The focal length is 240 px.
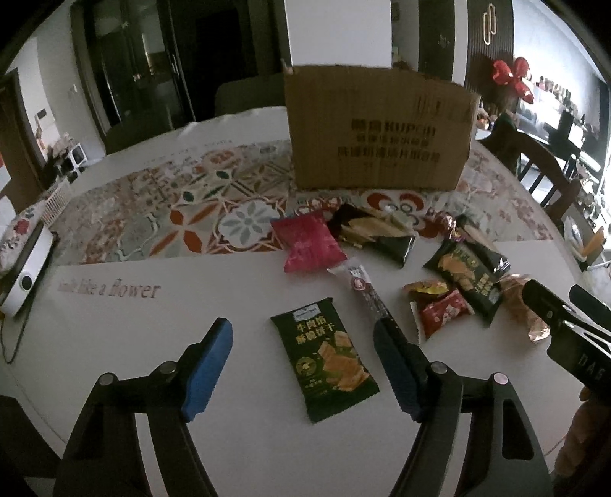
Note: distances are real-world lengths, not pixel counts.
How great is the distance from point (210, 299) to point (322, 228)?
12.4 centimetres

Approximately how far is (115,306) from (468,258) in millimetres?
390

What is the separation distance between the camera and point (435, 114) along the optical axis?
19.1cm

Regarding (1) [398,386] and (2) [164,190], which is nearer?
(1) [398,386]

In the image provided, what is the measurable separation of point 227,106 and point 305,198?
22.46 inches

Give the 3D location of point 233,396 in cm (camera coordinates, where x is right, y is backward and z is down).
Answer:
(-5.2, -14.9, 10.2)

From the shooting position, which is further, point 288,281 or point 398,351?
point 288,281

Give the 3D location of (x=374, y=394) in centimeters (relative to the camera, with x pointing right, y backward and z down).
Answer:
(5.1, -14.3, 9.6)

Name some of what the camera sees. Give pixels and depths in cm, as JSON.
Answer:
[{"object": "dark green cracker packet", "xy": [325, 359], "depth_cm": 15.4}, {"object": "cardboard box", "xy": [378, 130], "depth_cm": 21.8}, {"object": "patterned runner", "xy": [183, 214], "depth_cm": 29.2}, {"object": "white counter", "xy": [115, 344], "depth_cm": 17.6}, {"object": "thin stick snack", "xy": [367, 294], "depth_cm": 17.7}, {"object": "pink packet", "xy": [309, 243], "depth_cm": 20.8}]

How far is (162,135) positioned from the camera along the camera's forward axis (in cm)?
60.8

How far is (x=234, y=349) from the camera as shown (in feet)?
0.570

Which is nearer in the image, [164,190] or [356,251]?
[356,251]

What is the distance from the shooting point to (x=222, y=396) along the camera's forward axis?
0.149m

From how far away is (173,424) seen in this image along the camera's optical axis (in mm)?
46

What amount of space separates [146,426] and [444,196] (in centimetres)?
42.4

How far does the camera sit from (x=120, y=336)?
0.596 ft

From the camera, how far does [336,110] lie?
0.668ft

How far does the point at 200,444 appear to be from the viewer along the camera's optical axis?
0.405 ft
